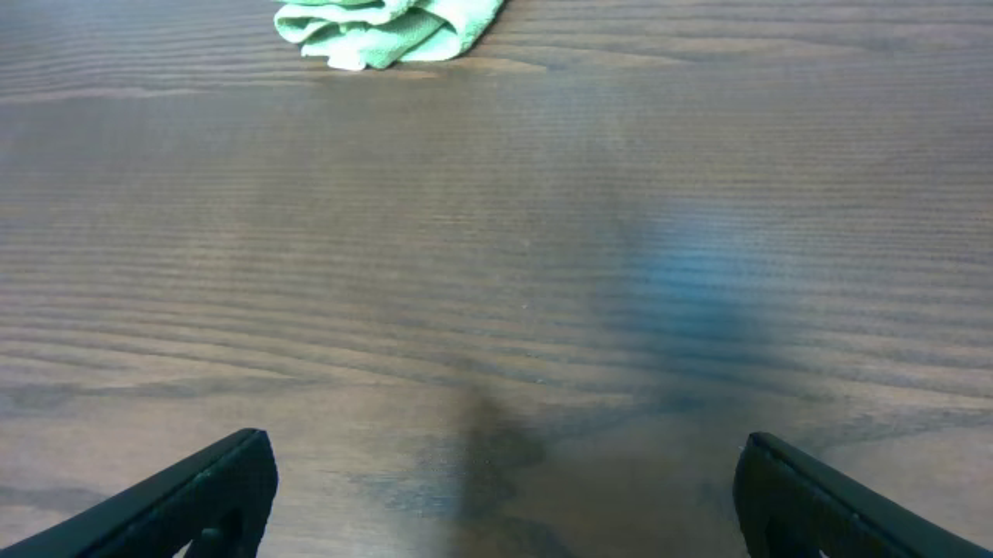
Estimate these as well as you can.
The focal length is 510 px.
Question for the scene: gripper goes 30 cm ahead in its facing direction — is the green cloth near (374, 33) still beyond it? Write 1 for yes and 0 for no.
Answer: 0
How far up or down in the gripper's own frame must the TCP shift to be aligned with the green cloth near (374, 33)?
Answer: up by 7.3 cm
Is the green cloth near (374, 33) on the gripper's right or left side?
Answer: left
